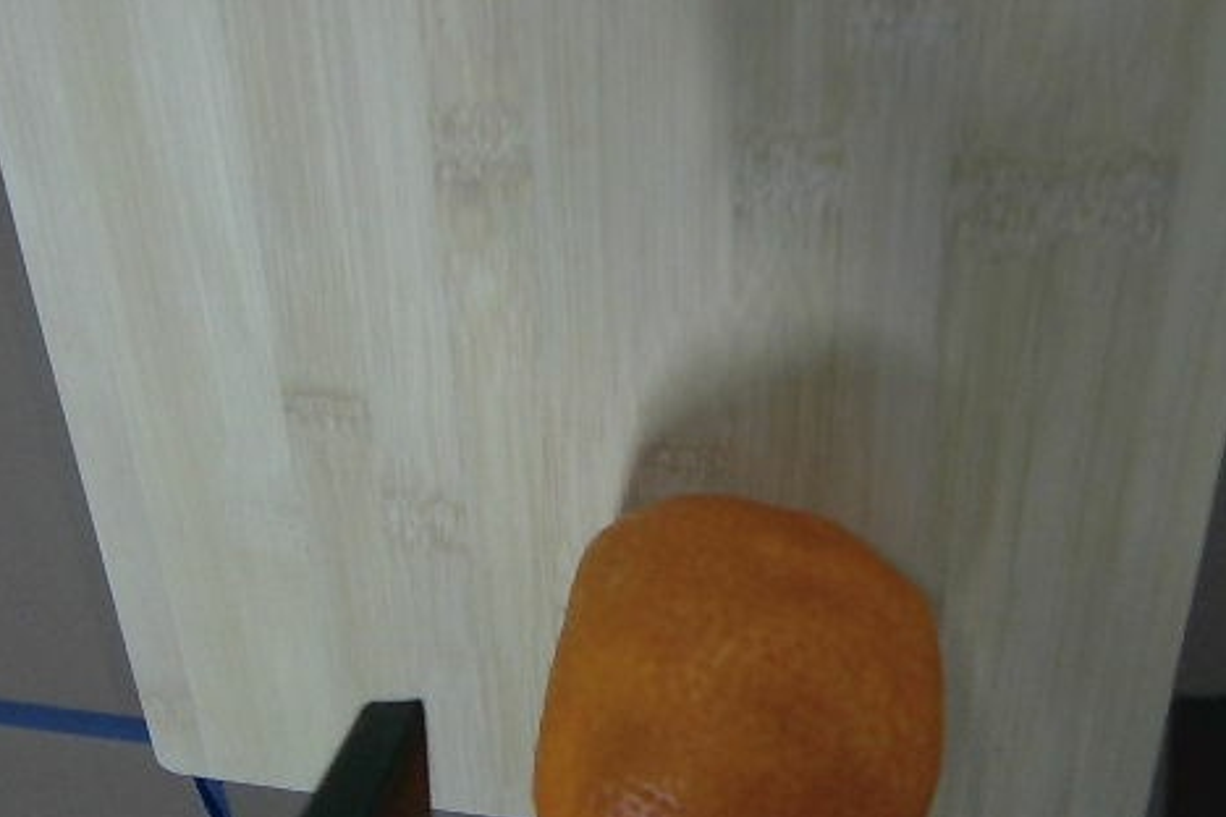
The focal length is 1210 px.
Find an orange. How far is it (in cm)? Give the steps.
Location: (742, 742)
Endpoints: (550, 677), (938, 755)
Apparent size = sqrt((938 - 550)^2 + (755 - 677)^2) = 396 px
Physical size ≈ 6.9 cm
Depth = focal length * physical size / apparent size = 1210 * 6.9 / 396 = 21.1 cm
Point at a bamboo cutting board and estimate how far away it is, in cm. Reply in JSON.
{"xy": [561, 92], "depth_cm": 21.5}
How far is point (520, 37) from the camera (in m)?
0.212
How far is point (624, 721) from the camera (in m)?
0.200
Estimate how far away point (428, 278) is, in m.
0.236
